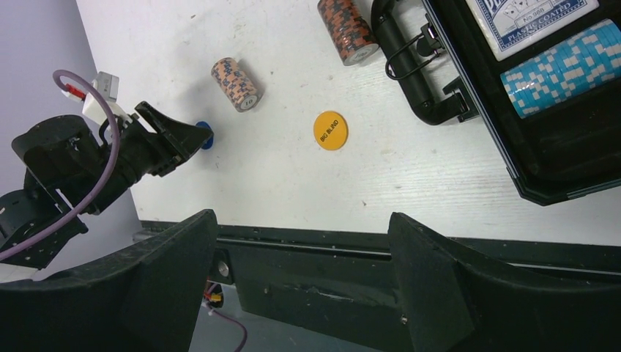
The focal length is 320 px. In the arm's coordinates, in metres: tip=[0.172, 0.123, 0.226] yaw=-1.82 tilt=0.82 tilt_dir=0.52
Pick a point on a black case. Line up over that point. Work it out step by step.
Black case: at (559, 146)
Spot straight below the gripper: (437, 138)
Offset right in the picture ≈ 0.099 m
Offset up in the picture ≈ 0.008 m, ignoring height (the point only appears below the landing spot because of the viewpoint)
Picture right, in the arm's axes = (cos(yaw), sin(yaw)) = (cos(-1.82), sin(-1.82)) = (-0.247, -0.969)
Picture up, in the arm's axes = (-sin(yaw), cos(yaw)) = (0.969, -0.247)
Move = offset right × picture right + offset up × picture up = 0.099 × (-0.247, -0.969) + 0.008 × (0.969, -0.247) = (-0.017, -0.098) m
New position = tip + move = (0.172, 0.123) + (-0.017, -0.098) = (0.155, 0.025) m
Length of the move = √((-0.017)² + (-0.098)²) = 0.099 m
Already lined up (within 0.02 m)? 0.099 ≥ 0.02, so no
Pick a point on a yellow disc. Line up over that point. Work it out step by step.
Yellow disc: at (330, 130)
Spot straight below the gripper: (437, 138)
Offset right in the picture ≈ -0.126 m
Offset up in the picture ≈ -0.006 m, ignoring height (the point only appears above the landing spot because of the viewpoint)
Picture right, in the arm's axes = (cos(yaw), sin(yaw)) = (cos(-1.82), sin(-1.82)) = (-0.247, -0.969)
Picture up, in the arm's axes = (-sin(yaw), cos(yaw)) = (0.969, -0.247)
Move = offset right × picture right + offset up × picture up = -0.126 × (-0.247, -0.969) + (-0.006) × (0.969, -0.247) = (0.025, 0.124) m
New position = tip + move = (0.172, 0.123) + (0.025, 0.124) = (0.197, 0.247) m
Length of the move = √(0.025² + 0.124²) = 0.126 m
Already lined up (within 0.02 m)? 0.126 ≥ 0.02, so no
